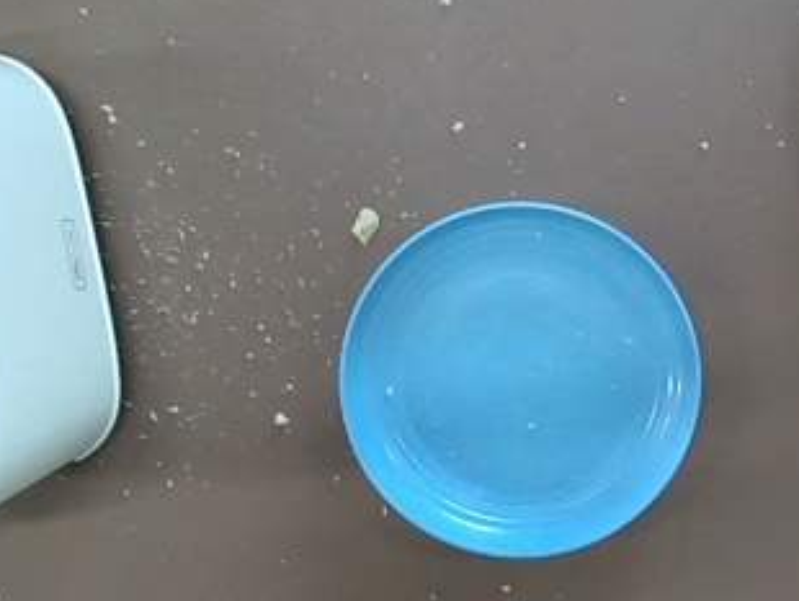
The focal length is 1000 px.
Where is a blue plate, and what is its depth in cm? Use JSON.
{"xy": [521, 364], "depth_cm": 56.3}
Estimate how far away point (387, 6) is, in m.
0.55
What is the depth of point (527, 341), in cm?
56.1
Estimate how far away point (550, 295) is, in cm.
55.7
